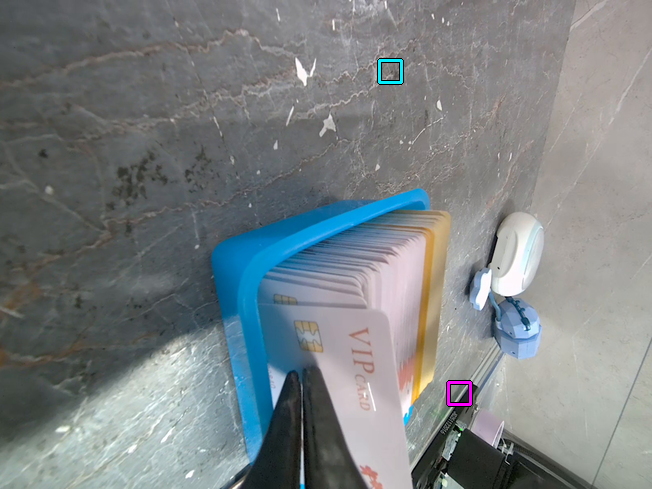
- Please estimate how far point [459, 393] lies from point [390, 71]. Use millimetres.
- 439mm.
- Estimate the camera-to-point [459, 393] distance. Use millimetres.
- 433mm.
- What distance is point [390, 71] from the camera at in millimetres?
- 147mm.
